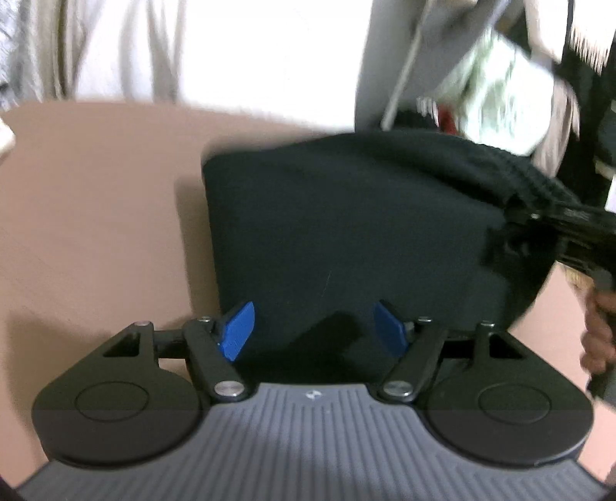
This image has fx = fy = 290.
(1) From where this photo was taken, how far away is the spot at pixel column 479, row 100?
Solution: About 67.0 cm from the camera.
(2) Give me the depth of the spot at pixel column 189, row 58.
Solution: Somewhere near 46.3 cm.
(3) Which is further off, the spot at pixel column 430, row 103 or the spot at pixel column 226, row 86?
Solution: The spot at pixel column 430, row 103 is more distant.
(4) camera to the spot at pixel column 234, row 439 distance pls
Solution: Approximately 4.8 cm.
(5) Along the optical axis, what's the offset from the spot at pixel column 220, row 363 to the spot at pixel column 168, row 84?
Solution: Around 41.8 cm, I think.
